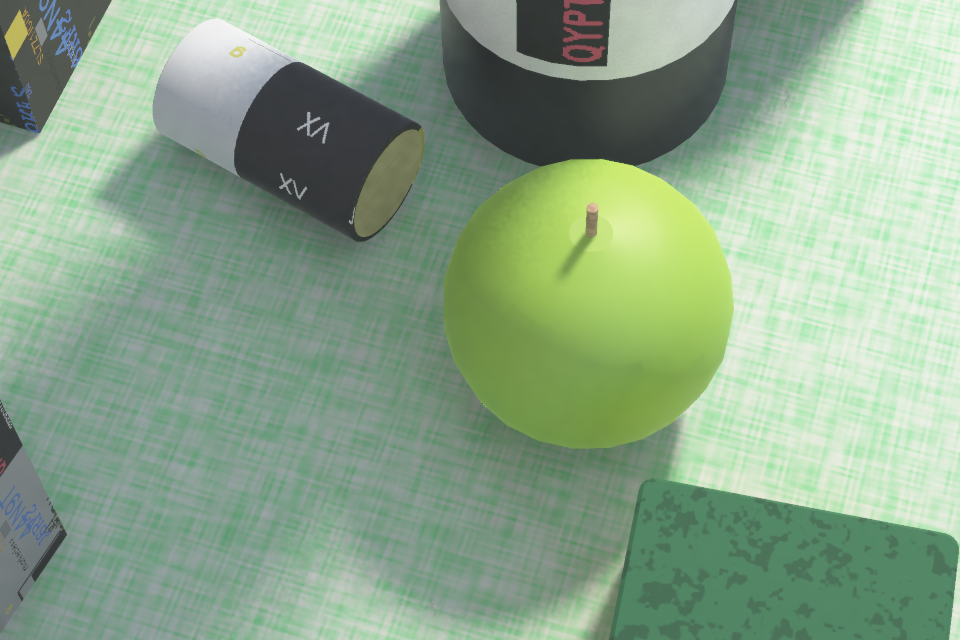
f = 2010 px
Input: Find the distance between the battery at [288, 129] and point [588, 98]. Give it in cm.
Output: 7.3
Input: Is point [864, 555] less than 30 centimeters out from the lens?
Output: no
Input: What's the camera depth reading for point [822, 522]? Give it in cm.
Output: 42.8
